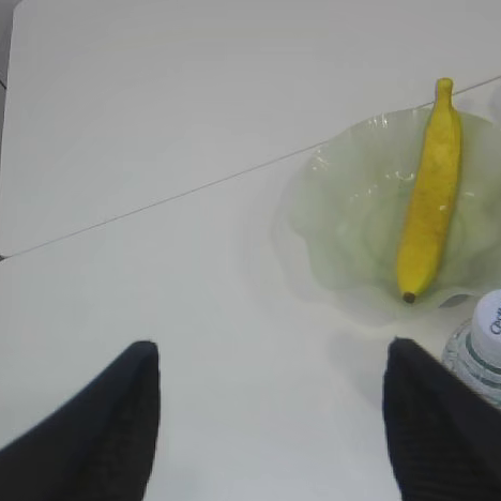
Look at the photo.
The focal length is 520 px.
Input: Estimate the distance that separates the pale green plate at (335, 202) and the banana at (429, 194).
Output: 8.9 cm
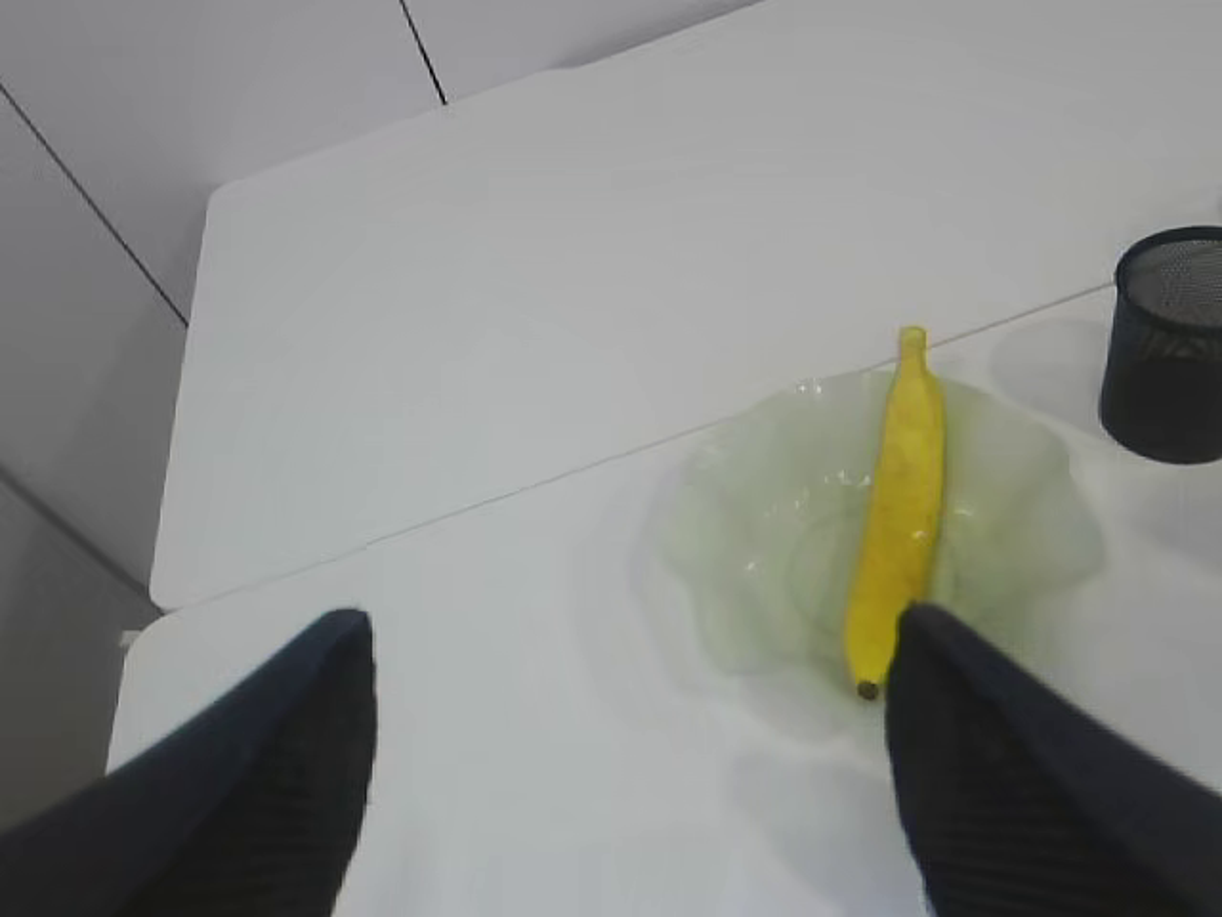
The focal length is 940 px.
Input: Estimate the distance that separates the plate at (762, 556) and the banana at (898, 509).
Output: 8.4 cm
